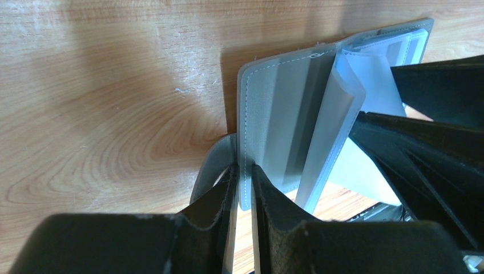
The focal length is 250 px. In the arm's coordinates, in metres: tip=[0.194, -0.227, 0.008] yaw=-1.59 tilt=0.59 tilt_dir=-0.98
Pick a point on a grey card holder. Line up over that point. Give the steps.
Grey card holder: at (285, 80)
Going straight down, the gripper lands at: (240, 164)
Error right in the image ≈ 0.018 m
Error up in the image ≈ 0.054 m
Image right, in the arm's axes = (cos(yaw), sin(yaw)) = (cos(-1.59), sin(-1.59)) = (-0.019, -1.000)
Image up, in the arm's axes = (-sin(yaw), cos(yaw)) = (1.000, -0.019)
Move = error right × image right + error up × image up = 0.018 × (-0.019, -1.000) + 0.054 × (1.000, -0.019) = (0.054, -0.019) m
Target = tip + move = (0.194, -0.227) + (0.054, -0.019) = (0.248, -0.246) m
Distance to move = √(0.054² + (-0.019)²) = 0.057 m
Lined up to begin with (within 0.02 m)? 0.057 ≥ 0.02, so no
